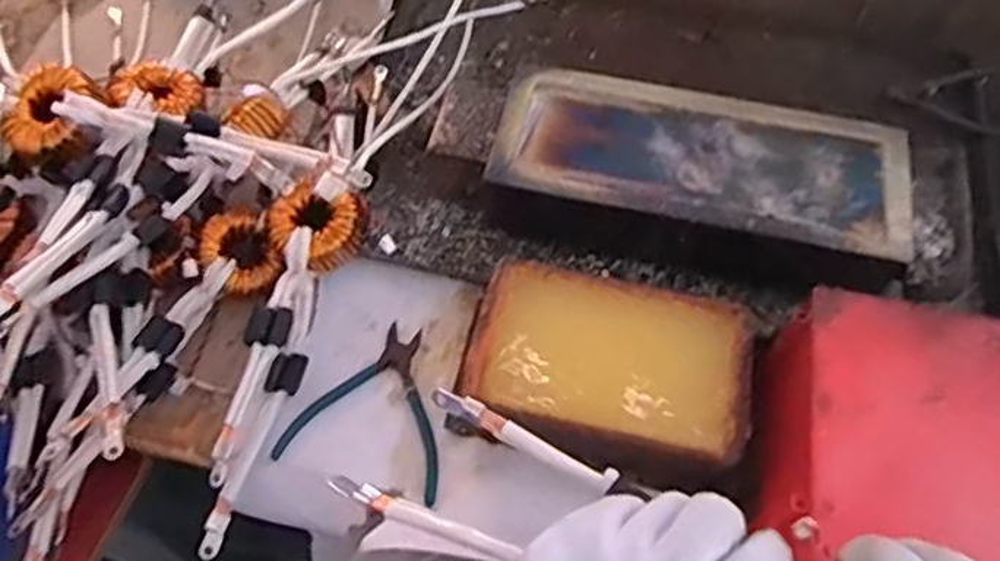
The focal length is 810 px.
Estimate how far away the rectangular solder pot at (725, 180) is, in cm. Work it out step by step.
Edges: (490, 149), (912, 223)
Physical size across the view ≈ 37.6 cm
Apparent size = √((912 − 490)² + (223 − 149)²) = 428 px
Depth = focal length × physical size / apparent size = 810 × 37.6 / 428 = 71.2 cm
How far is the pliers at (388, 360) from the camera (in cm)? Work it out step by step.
Edges: (270, 458), (421, 331)
Physical size across the view ≈ 15.4 cm
Apparent size = √((421 − 270)² + (458 − 331)²) = 197 px
Depth = focal length × physical size / apparent size = 810 × 15.4 / 197 = 63.3 cm
